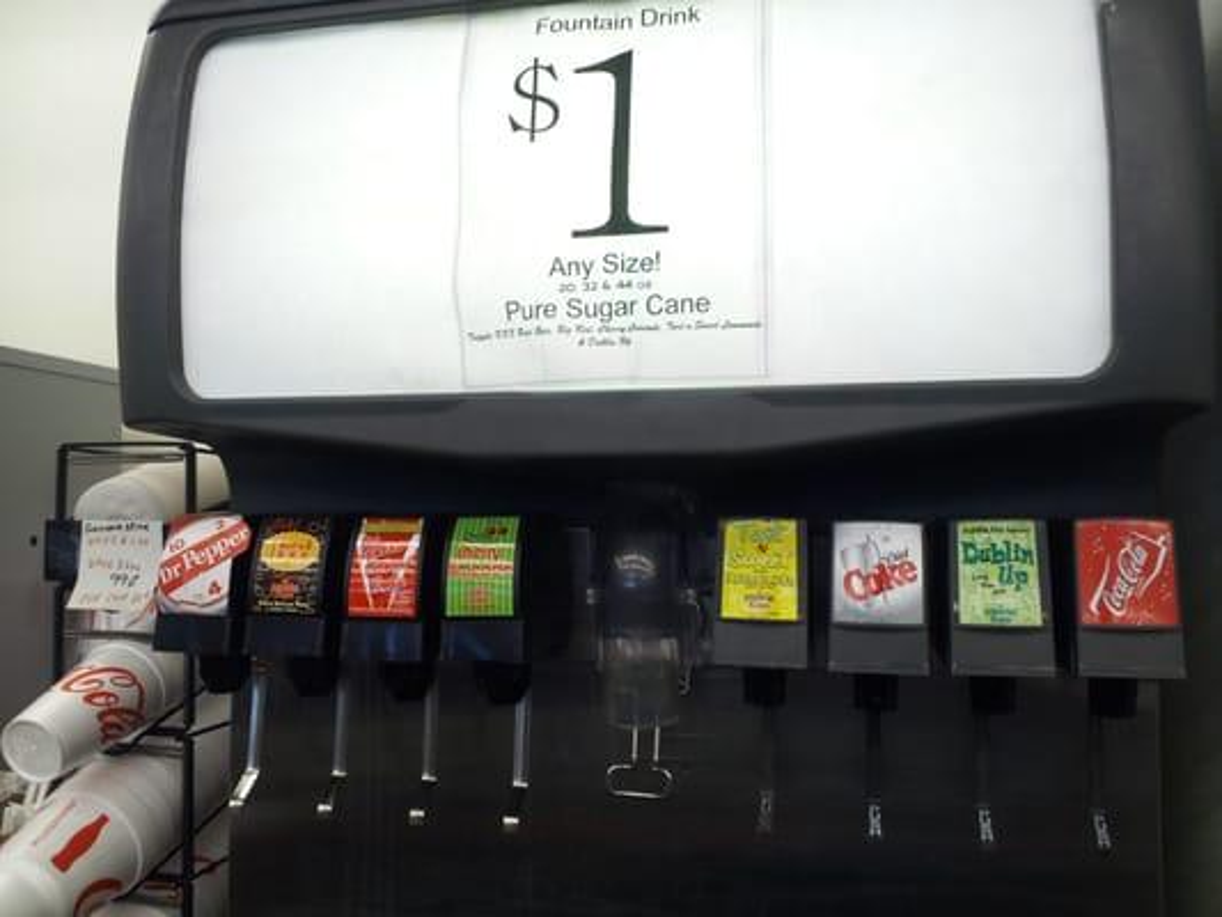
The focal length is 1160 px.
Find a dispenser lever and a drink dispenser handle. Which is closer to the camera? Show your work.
Dispenser lever: at (253, 739), depth ≈ 89.5 cm
Drink dispenser handle: at (1097, 750), depth ≈ 80.4 cm
Compare the depths: 80.4 < 89.5
Answer: drink dispenser handle
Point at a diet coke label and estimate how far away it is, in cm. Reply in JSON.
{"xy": [879, 574], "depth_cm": 76.0}
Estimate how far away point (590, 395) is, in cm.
78.7
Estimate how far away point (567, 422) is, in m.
0.788
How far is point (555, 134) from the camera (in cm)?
80.4
